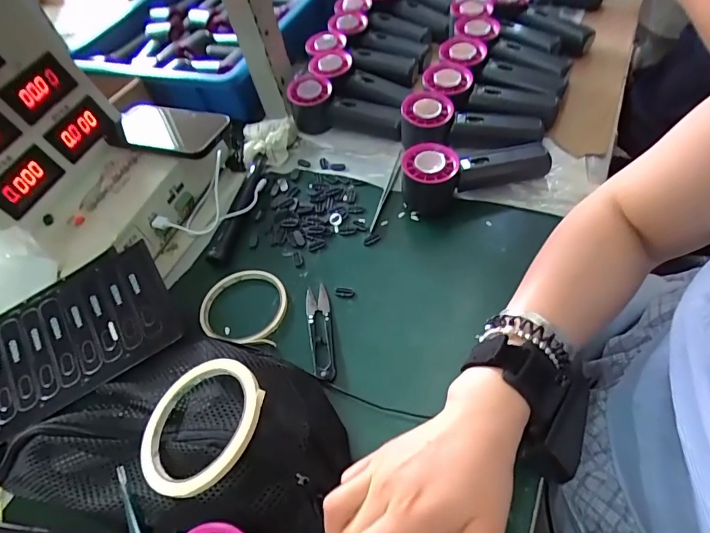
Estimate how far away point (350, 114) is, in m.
0.553
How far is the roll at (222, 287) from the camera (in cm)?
44.9
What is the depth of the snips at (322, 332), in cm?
41.6
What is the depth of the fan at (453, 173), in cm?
48.6
